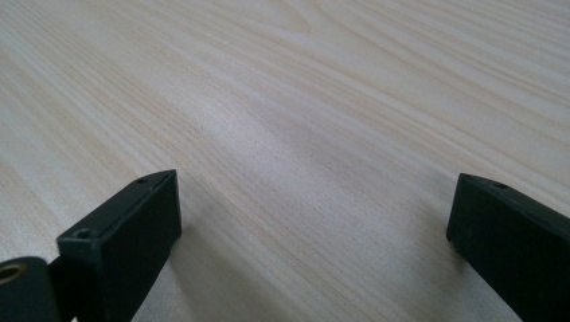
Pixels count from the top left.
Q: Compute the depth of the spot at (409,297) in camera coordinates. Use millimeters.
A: Maybe 89 millimeters.
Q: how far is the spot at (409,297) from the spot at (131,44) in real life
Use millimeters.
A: ~158 millimeters
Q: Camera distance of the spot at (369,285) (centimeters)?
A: 9.1 centimeters from the camera.
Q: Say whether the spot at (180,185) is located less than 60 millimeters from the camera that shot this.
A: no
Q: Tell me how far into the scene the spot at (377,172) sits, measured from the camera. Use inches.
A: It's about 4.3 inches away.
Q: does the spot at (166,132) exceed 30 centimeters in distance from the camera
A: no
